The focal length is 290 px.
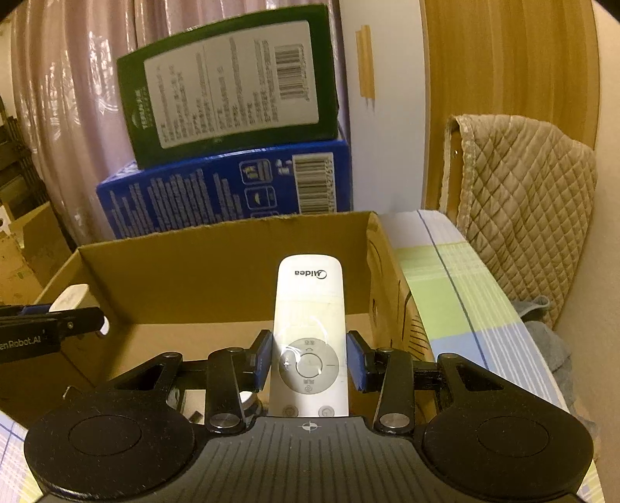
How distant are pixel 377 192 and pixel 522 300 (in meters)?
0.51

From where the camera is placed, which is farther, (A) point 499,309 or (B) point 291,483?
(A) point 499,309

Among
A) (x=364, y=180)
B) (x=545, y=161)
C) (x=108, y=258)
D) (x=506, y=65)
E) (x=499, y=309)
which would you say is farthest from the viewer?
(x=364, y=180)

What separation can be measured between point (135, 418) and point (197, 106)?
24.9 cm

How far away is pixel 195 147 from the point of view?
240 millimetres

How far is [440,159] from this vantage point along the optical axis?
44.7 centimetres

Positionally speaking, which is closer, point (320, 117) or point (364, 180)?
point (320, 117)

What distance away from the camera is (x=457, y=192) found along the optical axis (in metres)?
0.44

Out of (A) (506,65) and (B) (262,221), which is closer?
(B) (262,221)

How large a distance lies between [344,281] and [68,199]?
178.2 cm

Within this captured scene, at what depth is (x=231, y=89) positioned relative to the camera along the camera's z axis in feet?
0.68

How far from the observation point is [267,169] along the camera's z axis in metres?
0.25

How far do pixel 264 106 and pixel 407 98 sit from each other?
1.273 ft

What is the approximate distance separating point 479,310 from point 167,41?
43.5 centimetres

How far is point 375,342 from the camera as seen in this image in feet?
0.93

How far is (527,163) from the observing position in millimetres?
385

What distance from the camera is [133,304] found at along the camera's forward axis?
313 millimetres

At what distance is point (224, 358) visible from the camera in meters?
0.09

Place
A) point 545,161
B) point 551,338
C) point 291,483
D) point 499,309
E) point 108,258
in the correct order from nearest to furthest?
point 291,483
point 108,258
point 499,309
point 545,161
point 551,338

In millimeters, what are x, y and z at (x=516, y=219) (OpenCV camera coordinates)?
(379, -87, 429)

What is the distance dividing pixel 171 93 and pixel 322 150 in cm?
14.9

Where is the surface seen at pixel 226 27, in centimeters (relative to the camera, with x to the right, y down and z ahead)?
(-6.8, -19.8, 17.1)

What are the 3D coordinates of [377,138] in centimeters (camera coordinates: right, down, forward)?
(19.0, -35.9, 73.8)
